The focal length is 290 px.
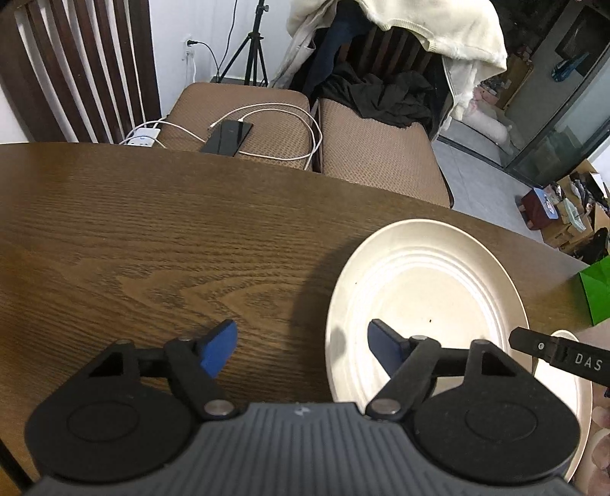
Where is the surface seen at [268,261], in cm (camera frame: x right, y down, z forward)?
(-2.5, 0.4, 20.3)

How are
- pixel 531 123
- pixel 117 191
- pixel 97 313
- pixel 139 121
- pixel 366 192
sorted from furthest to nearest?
pixel 531 123 > pixel 139 121 > pixel 366 192 > pixel 117 191 > pixel 97 313

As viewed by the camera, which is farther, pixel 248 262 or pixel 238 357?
pixel 248 262

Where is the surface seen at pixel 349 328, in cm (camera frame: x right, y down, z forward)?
(2.9, 4.6, 17.4)

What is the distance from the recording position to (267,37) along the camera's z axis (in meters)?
0.990

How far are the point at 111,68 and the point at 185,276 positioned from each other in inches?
22.49

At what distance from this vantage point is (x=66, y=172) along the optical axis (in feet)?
0.625

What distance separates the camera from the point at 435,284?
0.217m

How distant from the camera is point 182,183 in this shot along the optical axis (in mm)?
215

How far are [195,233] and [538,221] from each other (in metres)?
2.247

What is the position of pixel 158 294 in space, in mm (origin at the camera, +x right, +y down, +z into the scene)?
(-97, 26, 172)

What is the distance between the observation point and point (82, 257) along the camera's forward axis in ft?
0.545

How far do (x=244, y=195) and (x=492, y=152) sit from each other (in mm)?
2625

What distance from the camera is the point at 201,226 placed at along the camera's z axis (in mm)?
202

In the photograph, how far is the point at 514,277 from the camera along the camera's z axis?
26.6 centimetres

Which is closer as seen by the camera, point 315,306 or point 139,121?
point 315,306

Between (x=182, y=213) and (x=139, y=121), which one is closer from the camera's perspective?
(x=182, y=213)

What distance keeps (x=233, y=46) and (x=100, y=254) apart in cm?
127.6

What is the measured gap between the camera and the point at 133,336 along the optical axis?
0.511 feet

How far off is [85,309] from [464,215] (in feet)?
1.205

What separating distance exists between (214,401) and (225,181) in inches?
7.70

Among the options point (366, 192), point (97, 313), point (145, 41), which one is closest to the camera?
point (97, 313)

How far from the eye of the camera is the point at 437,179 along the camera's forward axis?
751 mm
